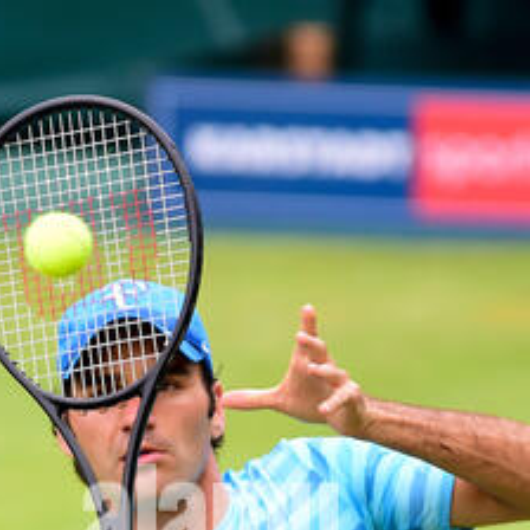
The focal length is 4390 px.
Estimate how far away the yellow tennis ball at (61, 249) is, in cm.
1032.0
